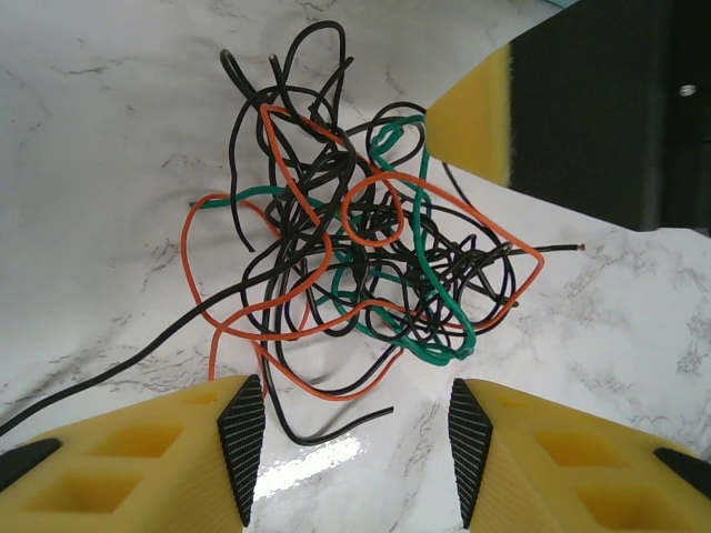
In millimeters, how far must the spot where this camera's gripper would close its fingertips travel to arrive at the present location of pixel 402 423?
145

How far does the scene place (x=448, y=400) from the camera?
247 mm

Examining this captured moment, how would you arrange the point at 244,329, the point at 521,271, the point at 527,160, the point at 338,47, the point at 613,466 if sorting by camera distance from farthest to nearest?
the point at 521,271 > the point at 338,47 > the point at 244,329 > the point at 527,160 > the point at 613,466

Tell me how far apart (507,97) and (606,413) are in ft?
1.092

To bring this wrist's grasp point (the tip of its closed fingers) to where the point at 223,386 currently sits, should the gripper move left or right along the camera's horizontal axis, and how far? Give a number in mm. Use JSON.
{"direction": "left", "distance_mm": 26}

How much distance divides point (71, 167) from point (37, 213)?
2.0 centimetres

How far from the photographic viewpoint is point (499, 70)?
4.17 inches

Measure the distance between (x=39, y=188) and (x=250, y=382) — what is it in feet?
0.365

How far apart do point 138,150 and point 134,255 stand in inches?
1.57

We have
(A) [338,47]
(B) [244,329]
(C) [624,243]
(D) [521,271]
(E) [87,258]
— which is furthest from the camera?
(C) [624,243]

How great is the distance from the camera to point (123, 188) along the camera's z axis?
0.159 meters

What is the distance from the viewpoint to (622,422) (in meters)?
0.361

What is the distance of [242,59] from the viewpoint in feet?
0.614

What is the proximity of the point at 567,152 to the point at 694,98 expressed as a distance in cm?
2.5

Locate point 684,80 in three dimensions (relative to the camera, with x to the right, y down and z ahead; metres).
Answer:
(0.067, -0.037, 0.087)

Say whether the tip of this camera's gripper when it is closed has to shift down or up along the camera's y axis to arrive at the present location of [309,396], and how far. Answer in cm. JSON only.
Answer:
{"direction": "down", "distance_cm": 3.0}

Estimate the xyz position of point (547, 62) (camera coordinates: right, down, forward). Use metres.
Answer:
(0.045, -0.047, 0.099)

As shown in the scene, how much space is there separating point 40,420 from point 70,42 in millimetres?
130

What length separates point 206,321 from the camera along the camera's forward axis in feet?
0.569

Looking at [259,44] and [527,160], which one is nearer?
[527,160]

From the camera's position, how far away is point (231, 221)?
0.594 ft

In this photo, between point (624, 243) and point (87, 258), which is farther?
point (624, 243)

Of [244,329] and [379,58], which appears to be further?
[379,58]

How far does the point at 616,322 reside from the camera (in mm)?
363

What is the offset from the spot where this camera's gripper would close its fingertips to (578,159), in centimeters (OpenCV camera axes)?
(5.1, -5.4, 0.4)

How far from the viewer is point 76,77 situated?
15.2 cm

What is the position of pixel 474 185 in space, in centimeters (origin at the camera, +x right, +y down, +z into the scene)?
(7.5, -4.9, 26.9)
